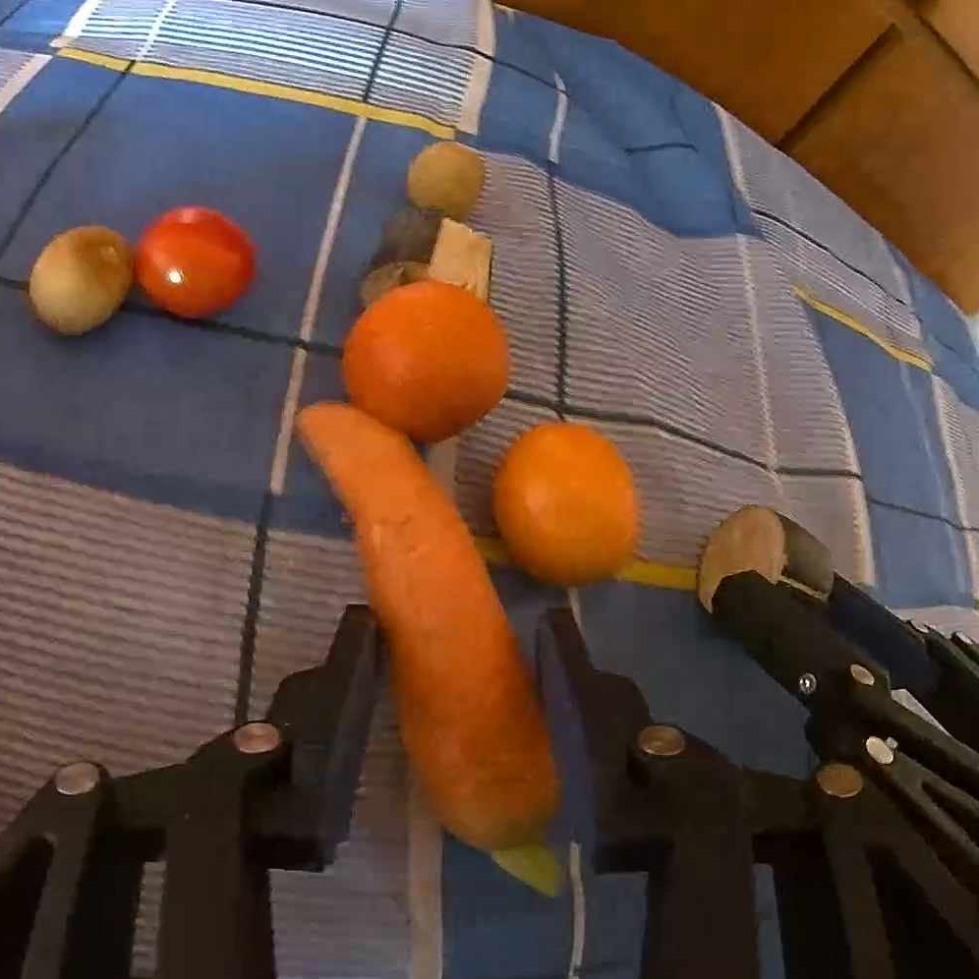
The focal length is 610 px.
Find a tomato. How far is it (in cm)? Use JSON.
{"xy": [195, 260], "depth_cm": 13.0}
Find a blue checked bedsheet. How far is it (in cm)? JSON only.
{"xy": [124, 553], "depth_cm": 11.4}
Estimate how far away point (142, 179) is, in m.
0.15
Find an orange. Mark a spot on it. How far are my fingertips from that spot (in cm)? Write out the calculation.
Where the fingertips would meet: at (454, 621), depth ~ 13.1 cm
Orange: at (566, 505), depth ~ 13.2 cm
Ahead = object depth - fingertip depth = 13.2 - 13.1 = 0.1 cm
Right of the fingertips ~ 2.5 cm
Down from the fingertips ~ -2.6 cm
Total distance = sqrt(ahead**2 + right**2 + down**2) = sqrt(0.1**2 + 2.5**2 + (-2.6)**2) = 3.6 cm
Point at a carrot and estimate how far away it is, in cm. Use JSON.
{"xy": [473, 731], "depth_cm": 10.2}
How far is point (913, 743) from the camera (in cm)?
8.2
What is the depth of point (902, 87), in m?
0.28
